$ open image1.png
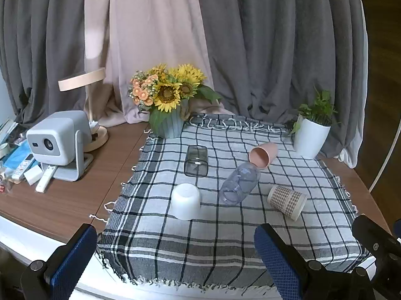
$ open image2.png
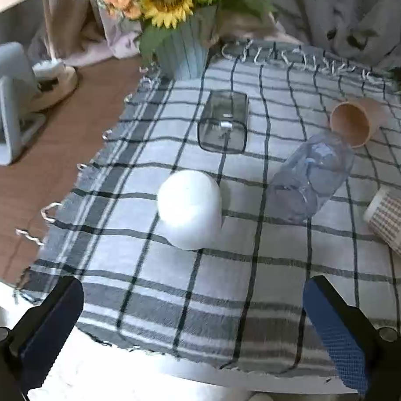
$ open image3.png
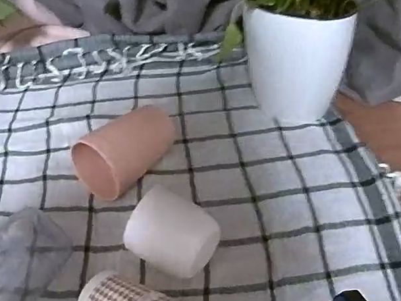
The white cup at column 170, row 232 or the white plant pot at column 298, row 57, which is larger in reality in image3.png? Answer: the white plant pot
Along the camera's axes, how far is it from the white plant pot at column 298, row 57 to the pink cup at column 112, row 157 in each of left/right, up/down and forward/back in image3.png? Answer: left: 8.0 inches; down: 4.6 inches; back: 1.1 inches
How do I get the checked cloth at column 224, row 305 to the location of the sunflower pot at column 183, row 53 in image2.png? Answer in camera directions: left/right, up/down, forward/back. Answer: left: 1.9 inches; up: 15.1 inches; forward: 8.4 inches
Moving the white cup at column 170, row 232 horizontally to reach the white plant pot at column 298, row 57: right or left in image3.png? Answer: right
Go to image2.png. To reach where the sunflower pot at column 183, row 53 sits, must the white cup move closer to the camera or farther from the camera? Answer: farther
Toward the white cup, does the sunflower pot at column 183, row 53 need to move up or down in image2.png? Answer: down
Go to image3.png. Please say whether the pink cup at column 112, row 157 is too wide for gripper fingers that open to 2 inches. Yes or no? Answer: yes
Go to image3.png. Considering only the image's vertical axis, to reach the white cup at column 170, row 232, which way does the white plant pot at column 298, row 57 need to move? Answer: down
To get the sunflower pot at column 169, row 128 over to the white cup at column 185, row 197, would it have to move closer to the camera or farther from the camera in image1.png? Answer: closer
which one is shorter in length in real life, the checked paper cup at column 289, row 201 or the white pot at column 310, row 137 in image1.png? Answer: the checked paper cup
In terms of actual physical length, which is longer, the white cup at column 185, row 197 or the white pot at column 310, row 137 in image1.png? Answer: the white pot
